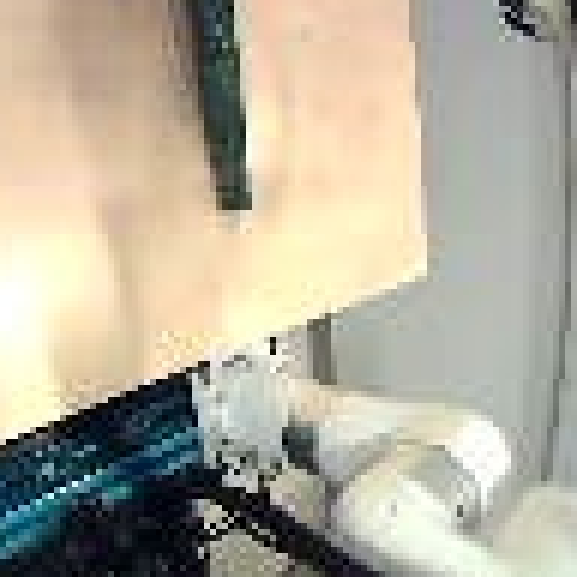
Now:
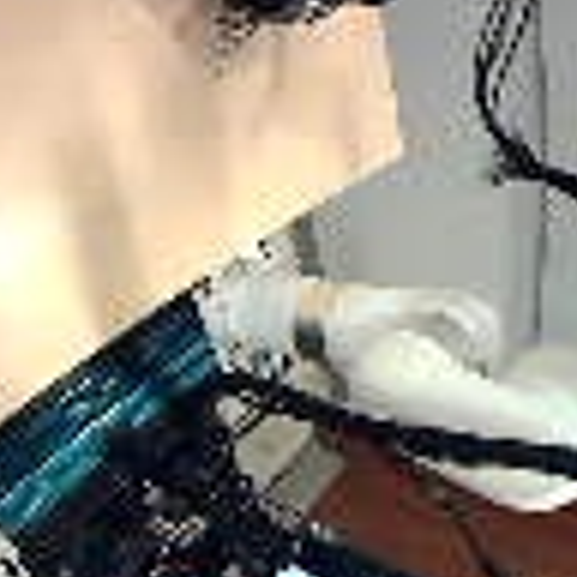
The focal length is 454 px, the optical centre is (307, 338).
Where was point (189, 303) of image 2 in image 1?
[183, 385]
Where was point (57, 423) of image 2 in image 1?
[20, 479]
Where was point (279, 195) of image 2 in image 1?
[295, 295]
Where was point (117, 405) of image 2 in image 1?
[87, 476]
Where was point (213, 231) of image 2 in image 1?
[221, 322]
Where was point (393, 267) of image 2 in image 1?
[407, 392]
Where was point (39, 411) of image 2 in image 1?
[3, 461]
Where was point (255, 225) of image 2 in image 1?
[266, 321]
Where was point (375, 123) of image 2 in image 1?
[404, 240]
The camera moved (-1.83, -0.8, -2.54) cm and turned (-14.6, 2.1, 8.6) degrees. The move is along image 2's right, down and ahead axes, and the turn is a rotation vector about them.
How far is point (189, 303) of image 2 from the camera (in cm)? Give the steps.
Match in image 1: (183, 385)
Lens distortion: small
With the camera's turn undone = (183, 385) rotated by (14.6, -2.1, -8.6) degrees = (165, 289)
Disparity in x = 165 - 189 = -24 px
Pixels from centre = 165 - 307 = -142 px
Depth = (focal length * move right - pixels from centre * move ahead) / disparity = (454 * (-1.83) - (-142) * (-2.54)) / (-24) = (-830.82 - 360.68) / (-24) = -1191.5 / (-24) = 49.6 cm
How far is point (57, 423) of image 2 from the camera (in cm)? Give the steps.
Match in image 1: (20, 479)
Lens distortion: too large to triangulate
Depth: about 41.7 cm
